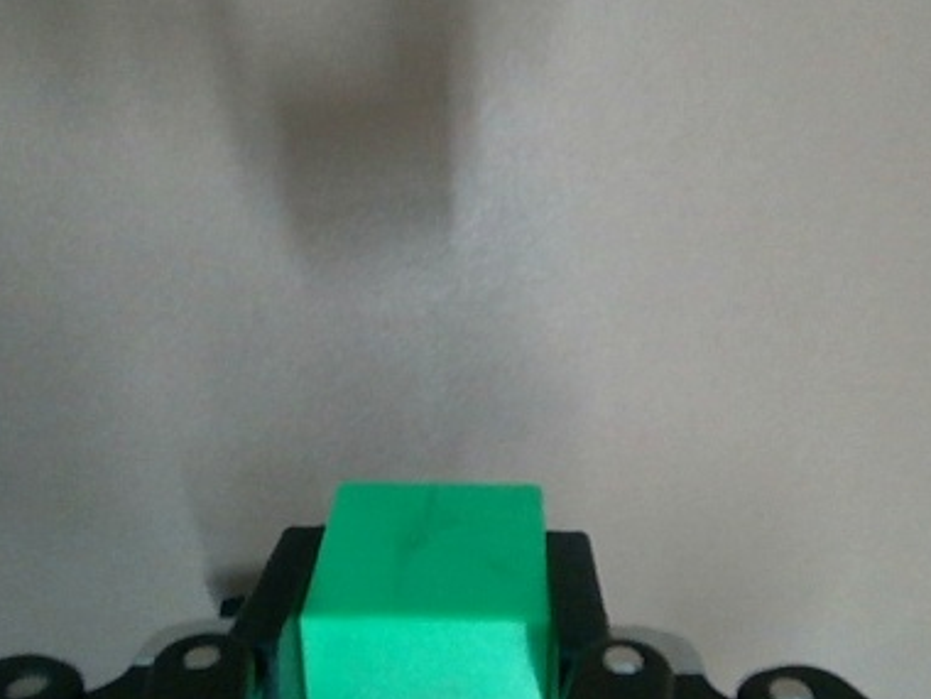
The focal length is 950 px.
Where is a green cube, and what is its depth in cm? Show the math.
Pixel: (425, 611)
Opposite edges: (305, 643), (552, 643)
Size in pixels = 552 - 305 = 247 px
Real size: about 3.3 cm
Depth = focal length * real size / size in pixels = 950 * 3.3 / 247 = 12.7 cm
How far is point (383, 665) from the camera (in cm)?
12.5
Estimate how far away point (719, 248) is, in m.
0.235
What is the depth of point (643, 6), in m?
0.200
